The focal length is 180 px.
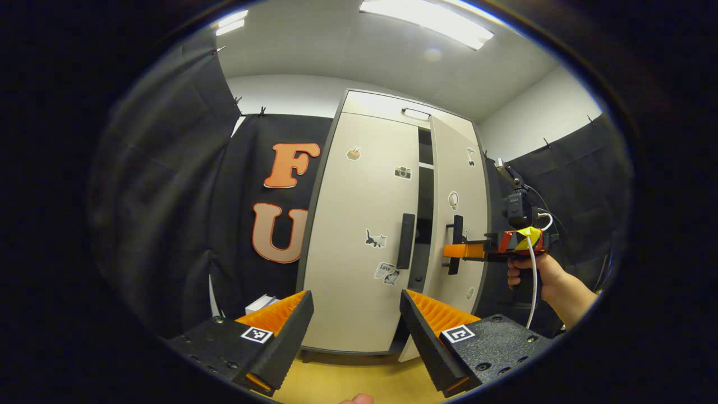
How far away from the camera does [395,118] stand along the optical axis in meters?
0.53

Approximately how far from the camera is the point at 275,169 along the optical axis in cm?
87.6

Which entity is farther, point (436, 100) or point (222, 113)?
point (436, 100)

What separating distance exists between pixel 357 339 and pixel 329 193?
452mm

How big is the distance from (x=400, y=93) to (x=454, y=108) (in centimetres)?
86.2

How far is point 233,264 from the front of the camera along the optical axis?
0.74m

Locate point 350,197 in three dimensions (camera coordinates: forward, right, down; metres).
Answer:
(0.436, -0.016, -0.019)

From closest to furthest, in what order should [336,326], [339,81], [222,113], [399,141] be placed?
1. [336,326]
2. [399,141]
3. [222,113]
4. [339,81]

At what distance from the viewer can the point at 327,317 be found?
1.191ft

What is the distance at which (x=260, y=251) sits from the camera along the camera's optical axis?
788 mm

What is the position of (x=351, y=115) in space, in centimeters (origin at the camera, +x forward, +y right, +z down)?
(51.0, -2.0, -32.2)

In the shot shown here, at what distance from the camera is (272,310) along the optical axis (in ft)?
0.32

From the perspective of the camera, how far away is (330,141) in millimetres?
470

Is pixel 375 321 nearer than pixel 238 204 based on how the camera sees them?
Yes

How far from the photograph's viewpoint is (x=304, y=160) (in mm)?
908

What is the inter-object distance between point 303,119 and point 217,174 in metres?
0.66

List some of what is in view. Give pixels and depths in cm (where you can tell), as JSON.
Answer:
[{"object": "floor", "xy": [359, 379]}, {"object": "cabinet", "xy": [387, 224], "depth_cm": 43.1}, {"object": "white cable", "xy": [535, 281]}]

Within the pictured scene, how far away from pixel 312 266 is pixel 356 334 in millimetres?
250
